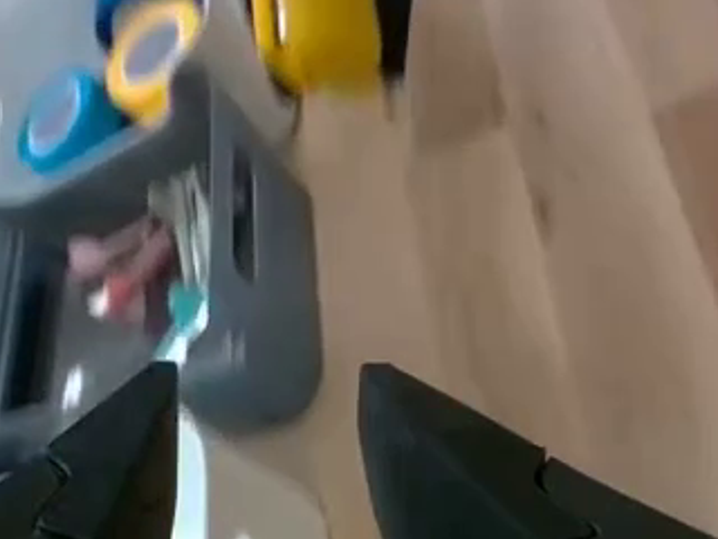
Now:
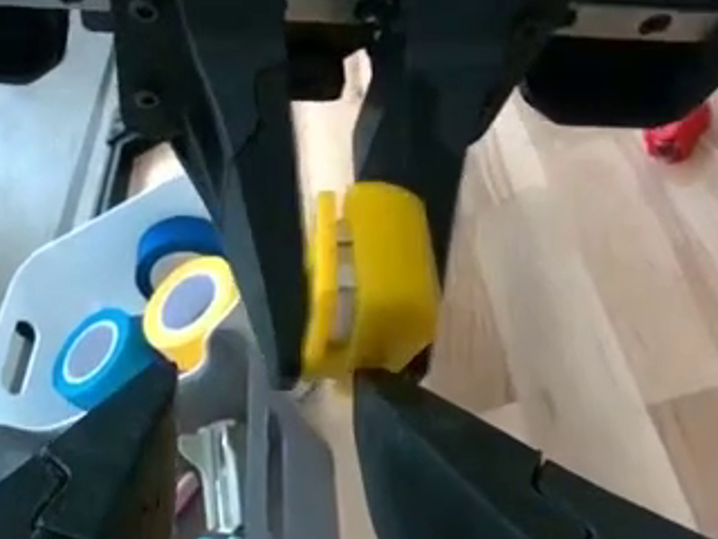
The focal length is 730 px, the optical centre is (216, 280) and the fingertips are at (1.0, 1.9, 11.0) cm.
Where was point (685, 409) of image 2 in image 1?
[691, 111]
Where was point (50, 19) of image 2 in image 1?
out of view
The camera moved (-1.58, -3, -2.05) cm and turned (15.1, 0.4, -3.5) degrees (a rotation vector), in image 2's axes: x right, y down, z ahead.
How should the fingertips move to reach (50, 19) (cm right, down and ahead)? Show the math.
Match in image 1: out of view, so can't triangulate
Estimated depth ≈ 16.8 cm
Right of the camera = (x - centre x) · depth / focal length = (50 - 216) · 16.8 / 730 = -3.8 cm
Down from the camera = (y - centre y) · depth / focal length = (19 - 280) · 16.8 / 730 = -6.0 cm
From the fingertips = (right, down, depth) - fingertips = (-3.8, -6.0, 16.8) - (1.0, 1.9, 11.0) = (-4.8, -7.9, 5.8) cm
Between the fingers? no
